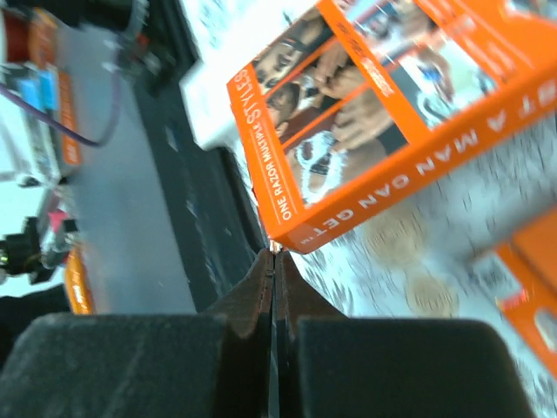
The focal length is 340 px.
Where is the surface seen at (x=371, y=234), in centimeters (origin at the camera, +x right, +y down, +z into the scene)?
(5.8, 1.4, 21.5)

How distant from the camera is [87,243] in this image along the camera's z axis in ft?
2.140

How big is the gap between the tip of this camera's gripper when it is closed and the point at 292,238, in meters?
0.028

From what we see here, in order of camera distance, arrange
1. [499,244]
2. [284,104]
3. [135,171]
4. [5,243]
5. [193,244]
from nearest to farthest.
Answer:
1. [284,104]
2. [499,244]
3. [193,244]
4. [135,171]
5. [5,243]

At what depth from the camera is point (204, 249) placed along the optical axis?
35.4 centimetres

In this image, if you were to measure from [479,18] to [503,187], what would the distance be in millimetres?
87

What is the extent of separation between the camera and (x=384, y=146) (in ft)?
0.355

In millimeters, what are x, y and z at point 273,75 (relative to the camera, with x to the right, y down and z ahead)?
(-2, -62, 154)

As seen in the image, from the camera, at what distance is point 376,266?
0.701 feet

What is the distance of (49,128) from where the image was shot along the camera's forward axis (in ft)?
2.072

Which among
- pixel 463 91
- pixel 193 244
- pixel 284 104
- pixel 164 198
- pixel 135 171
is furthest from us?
pixel 135 171

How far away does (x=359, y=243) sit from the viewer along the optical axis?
0.221m

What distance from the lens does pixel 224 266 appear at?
1.090 ft

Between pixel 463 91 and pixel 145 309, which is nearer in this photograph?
pixel 463 91

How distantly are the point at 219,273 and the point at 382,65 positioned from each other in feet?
0.866

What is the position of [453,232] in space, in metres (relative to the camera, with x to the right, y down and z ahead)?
(0.092, 0.010, 0.179)

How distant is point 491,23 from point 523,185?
86mm

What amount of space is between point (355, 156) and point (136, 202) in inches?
16.53

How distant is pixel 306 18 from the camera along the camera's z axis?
153 mm

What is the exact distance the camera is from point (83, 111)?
0.591 m

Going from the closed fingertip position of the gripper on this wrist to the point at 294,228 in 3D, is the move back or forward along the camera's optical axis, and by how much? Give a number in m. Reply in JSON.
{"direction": "back", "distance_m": 0.030}

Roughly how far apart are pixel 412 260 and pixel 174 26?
0.328 meters

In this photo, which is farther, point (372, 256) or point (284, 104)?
point (372, 256)

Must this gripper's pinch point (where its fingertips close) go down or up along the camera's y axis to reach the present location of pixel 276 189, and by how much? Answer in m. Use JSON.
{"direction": "up", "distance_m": 0.028}

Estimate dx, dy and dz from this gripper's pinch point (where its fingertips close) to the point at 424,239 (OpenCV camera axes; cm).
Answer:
(8.3, -0.4, 4.2)

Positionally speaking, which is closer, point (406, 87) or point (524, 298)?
point (406, 87)
